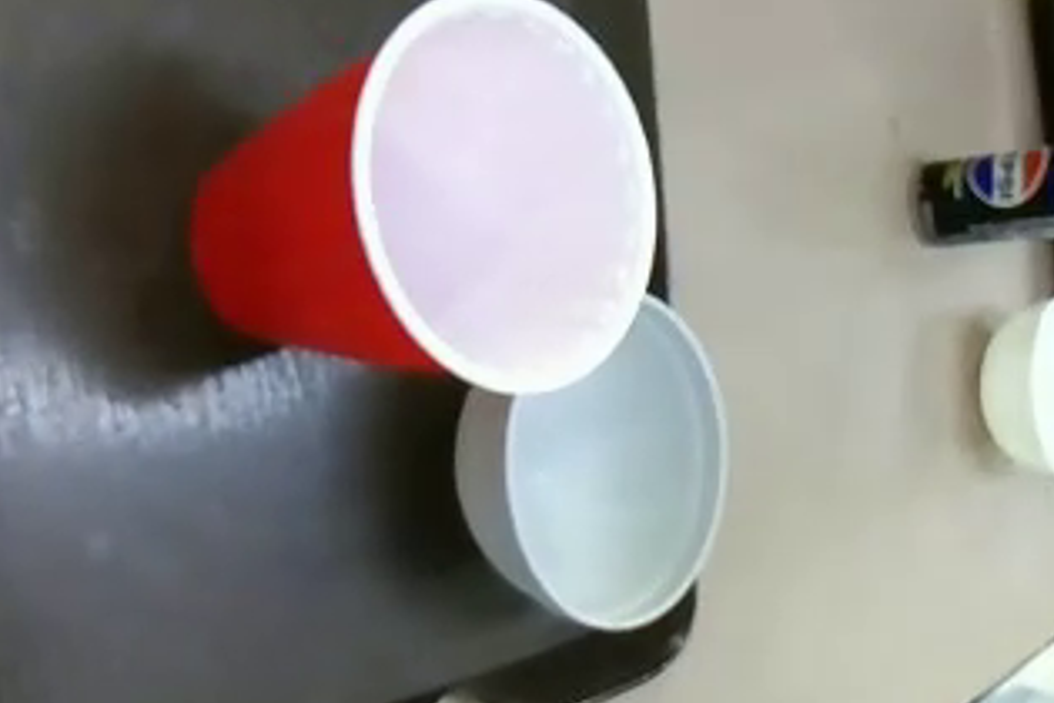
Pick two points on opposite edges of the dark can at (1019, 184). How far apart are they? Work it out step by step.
Real span: about 4.8 cm
Edges: (1016, 152), (1026, 235)
Span in pixels = sqrt((1026 - 1016)^2 + (235 - 152)^2) = 84 px
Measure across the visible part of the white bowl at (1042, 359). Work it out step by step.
Real span: about 10.7 cm
Edges: (1040, 302), (1040, 470)
Span in pixels = 470 - 302 = 168 px
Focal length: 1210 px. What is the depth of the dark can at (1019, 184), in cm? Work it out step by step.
Distance = focal length * real span / span in pixels = 1210 * 4.8 / 84 = 69.1 cm
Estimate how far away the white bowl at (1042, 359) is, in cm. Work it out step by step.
Distance = focal length * real span / span in pixels = 1210 * 10.7 / 168 = 77.1 cm
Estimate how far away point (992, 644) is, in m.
0.768
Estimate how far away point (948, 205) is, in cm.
68.8
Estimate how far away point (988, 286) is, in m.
0.793
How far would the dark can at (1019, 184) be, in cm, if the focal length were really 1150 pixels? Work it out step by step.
Distance = focal length * real span / span in pixels = 1150 * 4.8 / 84 = 65.7 cm
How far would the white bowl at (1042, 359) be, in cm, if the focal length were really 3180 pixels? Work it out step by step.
Distance = focal length * real span / span in pixels = 3180 * 10.7 / 168 = 202.5 cm
